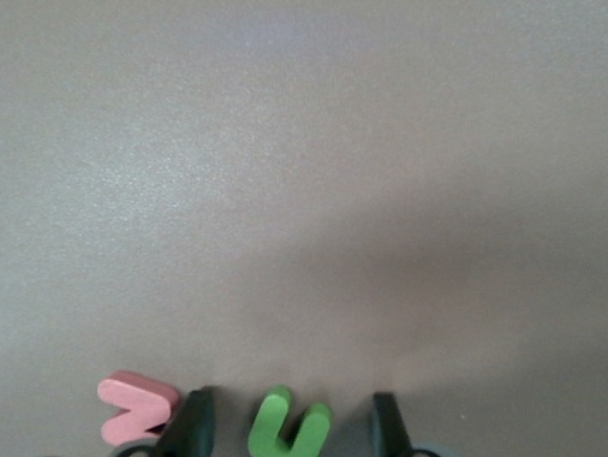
What's the depth of pixel <413, 269> in this frame? Round it.
=> ~15 cm
distance from pixel <453, 58> to pixel <264, 221>? Round it.
=> ~8 cm
Camera distance of pixel <308, 259>? Round it.
=> ~15 cm
What's the distance to pixel <113, 213> from the camera position? Round it.
=> ~16 cm
For this image, is pixel <490, 70> less than 6.1 cm away from the camera? (Y/N)
=> N
Guess how far pixel <411, 136> is from the lens. Round it.
=> ~15 cm
Need depth of pixel <453, 58> from the camera. Round it.
=> ~14 cm
distance camera pixel <264, 221>
Round it.
=> ~15 cm
